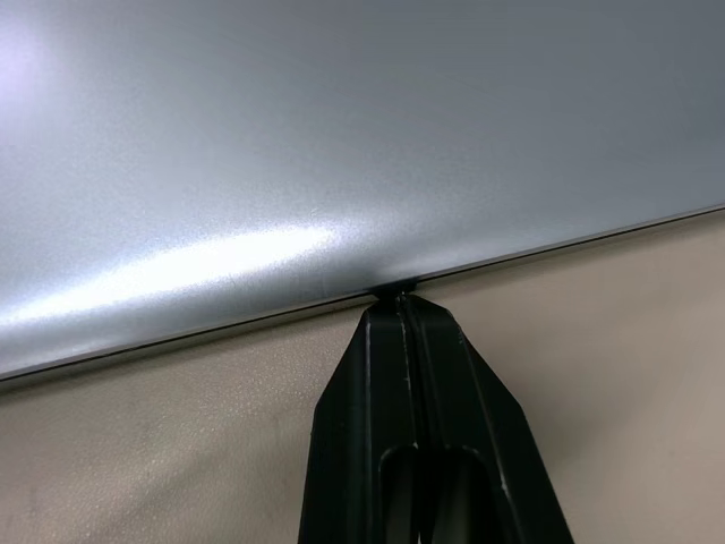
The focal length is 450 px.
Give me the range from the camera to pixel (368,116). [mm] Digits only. 96
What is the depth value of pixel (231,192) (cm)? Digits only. 9.0
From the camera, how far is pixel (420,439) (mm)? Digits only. 61
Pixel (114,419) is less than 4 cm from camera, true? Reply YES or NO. NO.
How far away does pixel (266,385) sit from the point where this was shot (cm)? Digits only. 9.5
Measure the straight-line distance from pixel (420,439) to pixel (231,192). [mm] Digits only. 60
